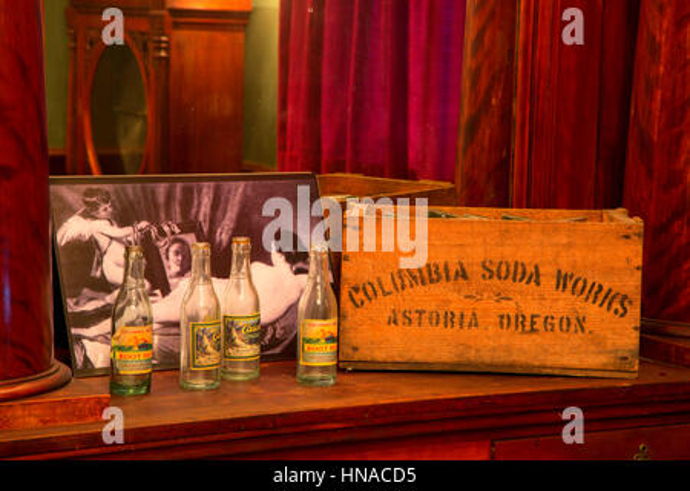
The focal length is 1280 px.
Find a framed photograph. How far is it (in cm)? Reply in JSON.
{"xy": [170, 257], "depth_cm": 196.5}
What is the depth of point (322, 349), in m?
1.870
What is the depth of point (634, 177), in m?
2.136
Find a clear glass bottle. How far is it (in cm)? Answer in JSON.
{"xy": [132, 330], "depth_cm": 179.4}
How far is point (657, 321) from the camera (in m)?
2.095
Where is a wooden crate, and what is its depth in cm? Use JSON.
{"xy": [499, 293], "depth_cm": 193.6}
